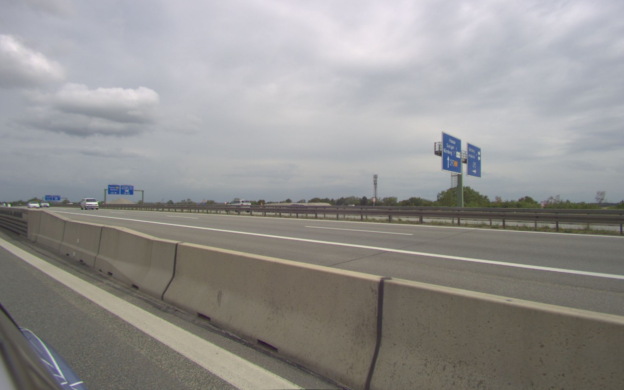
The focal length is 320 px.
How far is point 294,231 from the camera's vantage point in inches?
582

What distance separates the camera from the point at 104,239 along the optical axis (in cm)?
699

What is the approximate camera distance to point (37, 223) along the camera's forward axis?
39.3 ft

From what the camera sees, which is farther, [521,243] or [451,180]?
[451,180]

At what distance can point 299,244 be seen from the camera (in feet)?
35.0

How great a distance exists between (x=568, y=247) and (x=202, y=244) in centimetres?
1098

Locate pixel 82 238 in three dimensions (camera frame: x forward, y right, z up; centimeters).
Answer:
(811, -562, -108)

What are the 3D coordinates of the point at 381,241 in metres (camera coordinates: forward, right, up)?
(11.04, 2.54, -1.57)

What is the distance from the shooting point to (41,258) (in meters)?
8.40

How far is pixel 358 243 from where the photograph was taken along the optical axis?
10.4 metres

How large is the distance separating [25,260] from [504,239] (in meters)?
14.2

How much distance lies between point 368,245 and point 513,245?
4.33 m

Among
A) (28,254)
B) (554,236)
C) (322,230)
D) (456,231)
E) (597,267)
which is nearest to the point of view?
(597,267)

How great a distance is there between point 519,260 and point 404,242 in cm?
358

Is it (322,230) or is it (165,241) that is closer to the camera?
(165,241)

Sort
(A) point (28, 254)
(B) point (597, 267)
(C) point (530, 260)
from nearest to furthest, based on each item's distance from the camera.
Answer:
(B) point (597, 267)
(C) point (530, 260)
(A) point (28, 254)

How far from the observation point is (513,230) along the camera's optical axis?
13.7m

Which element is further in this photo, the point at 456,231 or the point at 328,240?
the point at 456,231

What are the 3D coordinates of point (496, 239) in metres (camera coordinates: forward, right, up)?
(10.85, 6.35, -1.49)

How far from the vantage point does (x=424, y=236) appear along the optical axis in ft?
40.4

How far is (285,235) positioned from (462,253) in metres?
7.02

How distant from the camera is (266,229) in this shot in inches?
631

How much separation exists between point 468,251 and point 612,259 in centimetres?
289
